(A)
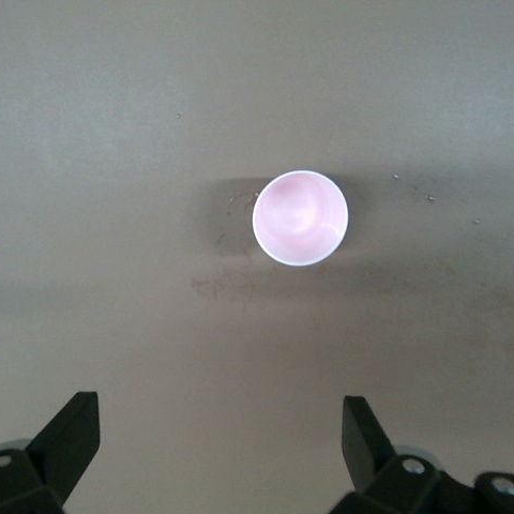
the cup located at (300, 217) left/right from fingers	right 6cm
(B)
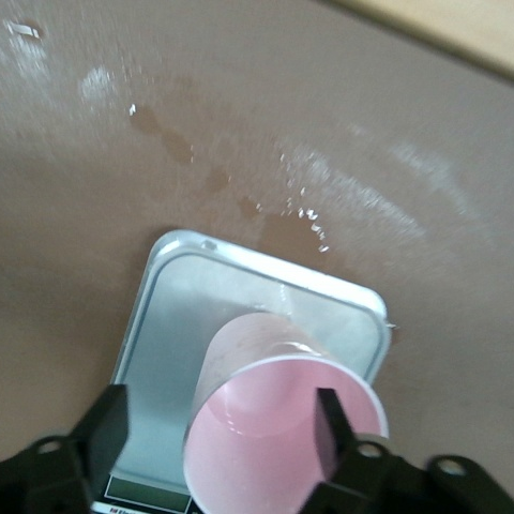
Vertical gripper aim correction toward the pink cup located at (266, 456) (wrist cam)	down
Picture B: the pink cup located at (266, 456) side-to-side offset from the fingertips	right 2cm
